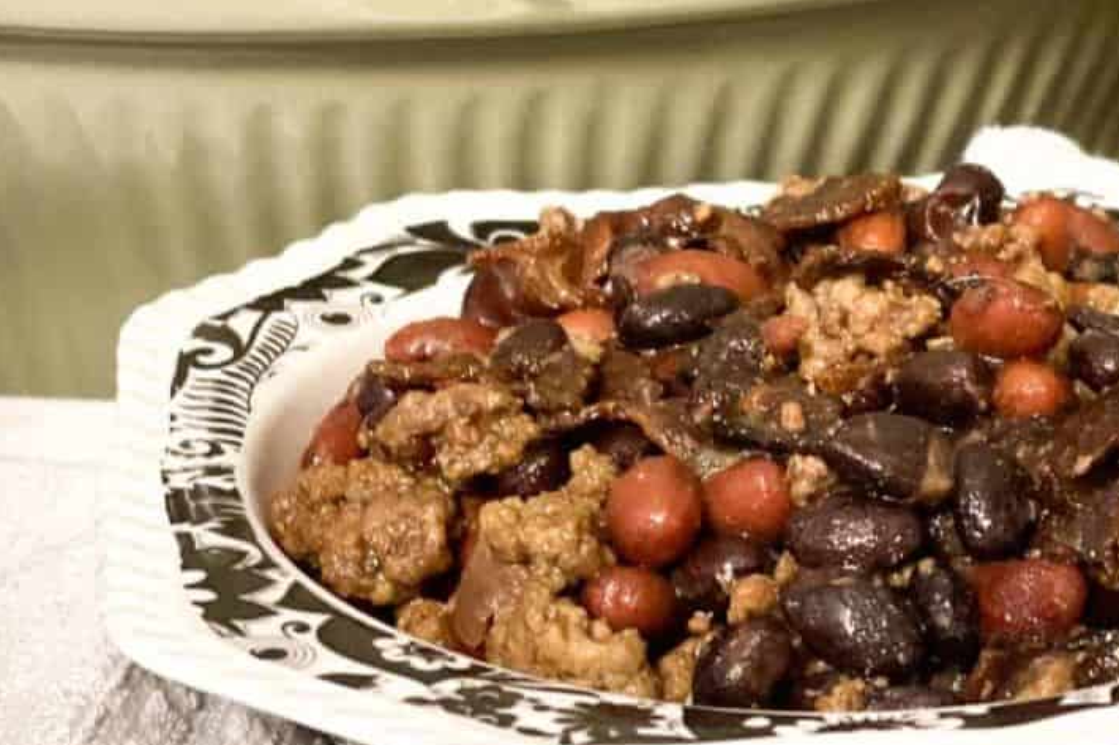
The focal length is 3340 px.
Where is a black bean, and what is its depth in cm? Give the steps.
Location: (853, 532)
Endpoints: (783, 534), (920, 532)
Size in pixels = sqrt((920 - 783)^2 + (534 - 532)^2) = 137 px
Physical size ≈ 1.7 cm
Depth = focal length * physical size / size in pixels = 3340 * 1.7 / 137 = 41.4 cm
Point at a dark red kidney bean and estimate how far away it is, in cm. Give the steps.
Location: (856, 625)
Endpoints: (783, 595), (920, 654)
Size in pixels = sqrt((920 - 783)^2 + (654 - 595)^2) = 149 px
Physical size ≈ 1.8 cm
Depth = focal length * physical size / size in pixels = 3340 * 1.8 / 149 = 40.3 cm
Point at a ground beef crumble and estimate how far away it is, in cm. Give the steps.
Location: (365, 527)
Endpoints: (270, 505), (452, 551)
Size in pixels = sqrt((452 - 270)^2 + (551 - 505)^2) = 188 px
Physical size ≈ 2.4 cm
Depth = focal length * physical size / size in pixels = 3340 * 2.4 / 188 = 42.6 cm
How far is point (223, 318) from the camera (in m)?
0.486
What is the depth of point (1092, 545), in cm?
42.2
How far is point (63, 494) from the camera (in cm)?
49.4
